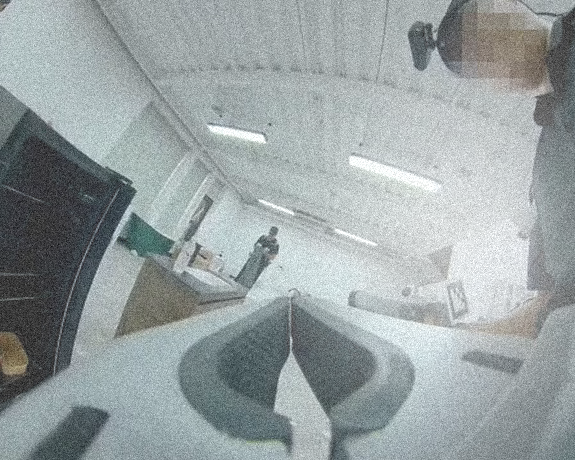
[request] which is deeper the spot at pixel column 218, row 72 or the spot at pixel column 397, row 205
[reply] The spot at pixel column 397, row 205 is farther.
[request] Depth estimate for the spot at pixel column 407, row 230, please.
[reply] Estimated at 4.00 m.
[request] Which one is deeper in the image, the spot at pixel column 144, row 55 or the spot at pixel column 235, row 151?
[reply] The spot at pixel column 235, row 151 is farther.
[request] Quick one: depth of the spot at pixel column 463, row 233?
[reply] That's 2.66 m.
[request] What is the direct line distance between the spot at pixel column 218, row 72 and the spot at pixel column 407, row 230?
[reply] It's about 4.64 m.
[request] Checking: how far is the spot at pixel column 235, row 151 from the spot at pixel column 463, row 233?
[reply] Approximately 4.67 m.
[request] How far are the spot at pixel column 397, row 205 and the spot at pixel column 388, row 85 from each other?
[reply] Around 2.10 m.
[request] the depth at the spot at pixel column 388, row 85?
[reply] I'd estimate 1.39 m.
